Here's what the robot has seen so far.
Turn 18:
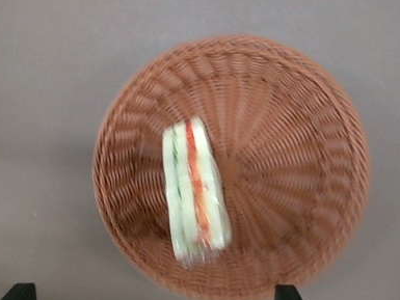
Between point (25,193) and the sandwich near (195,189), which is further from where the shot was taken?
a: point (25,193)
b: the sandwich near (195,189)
a
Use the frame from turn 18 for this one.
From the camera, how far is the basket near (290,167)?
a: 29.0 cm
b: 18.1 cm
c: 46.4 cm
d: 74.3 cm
c
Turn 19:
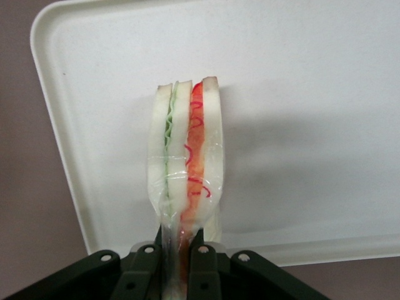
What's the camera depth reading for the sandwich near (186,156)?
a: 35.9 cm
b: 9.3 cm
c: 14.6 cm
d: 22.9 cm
c
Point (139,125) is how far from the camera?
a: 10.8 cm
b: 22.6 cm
b
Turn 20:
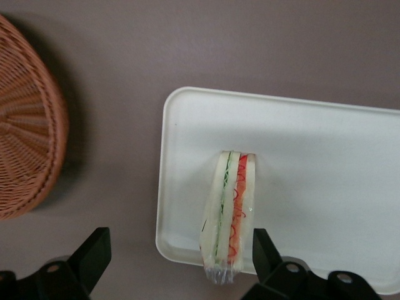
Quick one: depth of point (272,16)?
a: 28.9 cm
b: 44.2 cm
a
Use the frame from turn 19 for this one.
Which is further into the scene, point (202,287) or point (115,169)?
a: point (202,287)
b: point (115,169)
b
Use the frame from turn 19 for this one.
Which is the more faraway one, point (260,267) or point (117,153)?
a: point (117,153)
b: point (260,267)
a
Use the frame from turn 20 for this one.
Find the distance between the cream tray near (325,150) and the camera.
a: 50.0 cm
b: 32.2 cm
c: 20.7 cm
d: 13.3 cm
b
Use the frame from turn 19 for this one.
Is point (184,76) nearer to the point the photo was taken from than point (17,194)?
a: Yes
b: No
a
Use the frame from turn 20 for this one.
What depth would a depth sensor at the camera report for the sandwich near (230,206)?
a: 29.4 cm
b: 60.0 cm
a
